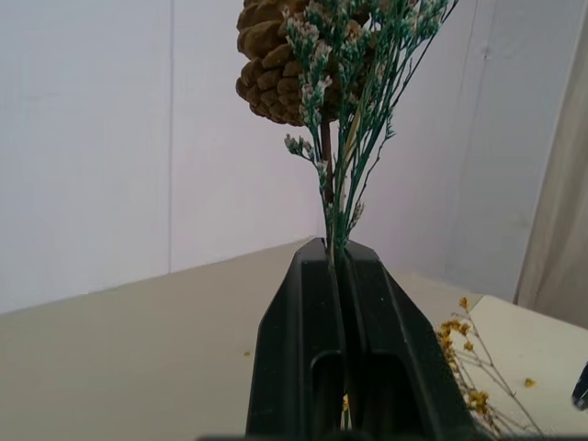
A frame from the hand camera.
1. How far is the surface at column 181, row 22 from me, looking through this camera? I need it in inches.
20.3 inches.
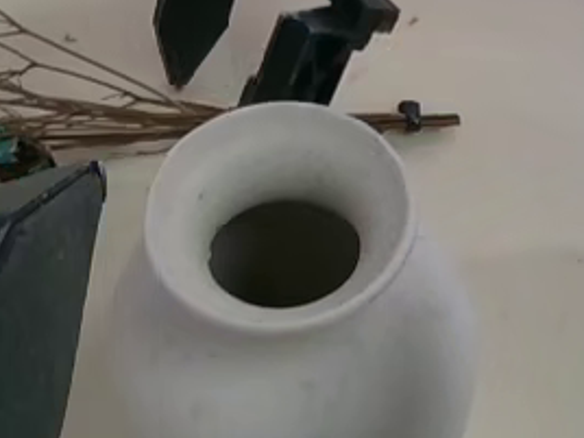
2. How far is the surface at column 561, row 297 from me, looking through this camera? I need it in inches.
11.4 inches.
